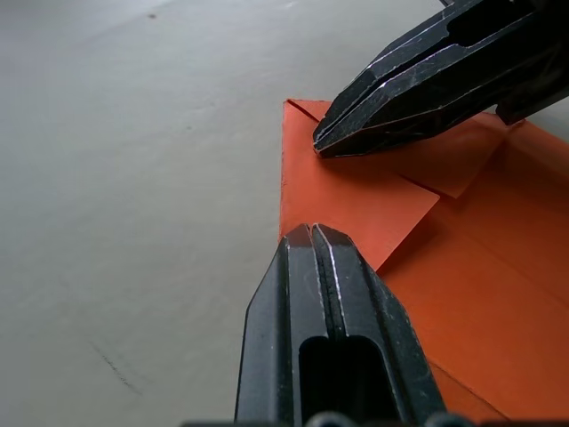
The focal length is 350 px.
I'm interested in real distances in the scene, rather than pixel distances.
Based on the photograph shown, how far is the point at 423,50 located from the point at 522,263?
70 millimetres

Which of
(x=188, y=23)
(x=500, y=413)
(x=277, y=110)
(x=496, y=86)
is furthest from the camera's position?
(x=188, y=23)

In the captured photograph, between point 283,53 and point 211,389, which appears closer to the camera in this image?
point 211,389

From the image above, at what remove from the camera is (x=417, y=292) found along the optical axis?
0.095 m

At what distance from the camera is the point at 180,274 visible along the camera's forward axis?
102 millimetres

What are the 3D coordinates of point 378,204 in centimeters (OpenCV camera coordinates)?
(3.0, -0.2, 11.2)

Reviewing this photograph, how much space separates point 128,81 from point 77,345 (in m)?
0.110

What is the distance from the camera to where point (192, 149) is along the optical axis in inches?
5.11

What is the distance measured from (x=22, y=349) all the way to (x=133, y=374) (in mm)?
30

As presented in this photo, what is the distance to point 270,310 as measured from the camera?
6.4 cm

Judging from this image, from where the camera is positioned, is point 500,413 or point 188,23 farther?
point 188,23

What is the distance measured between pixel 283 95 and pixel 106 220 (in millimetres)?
86

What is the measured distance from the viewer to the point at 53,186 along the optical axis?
0.117 m

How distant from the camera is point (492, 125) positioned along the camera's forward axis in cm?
14.1

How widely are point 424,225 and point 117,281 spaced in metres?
0.093

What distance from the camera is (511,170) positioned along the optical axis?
0.413ft

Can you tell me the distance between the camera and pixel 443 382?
0.268ft

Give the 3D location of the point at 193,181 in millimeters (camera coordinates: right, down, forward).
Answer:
(-31, -10, 121)

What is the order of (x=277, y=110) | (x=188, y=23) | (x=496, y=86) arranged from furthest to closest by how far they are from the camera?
(x=188, y=23) > (x=277, y=110) > (x=496, y=86)

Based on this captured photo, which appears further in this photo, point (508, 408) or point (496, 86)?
point (496, 86)

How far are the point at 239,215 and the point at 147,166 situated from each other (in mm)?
39

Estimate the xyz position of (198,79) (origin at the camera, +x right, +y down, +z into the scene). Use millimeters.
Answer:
(-37, -58, 154)

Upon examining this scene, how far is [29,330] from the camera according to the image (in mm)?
91
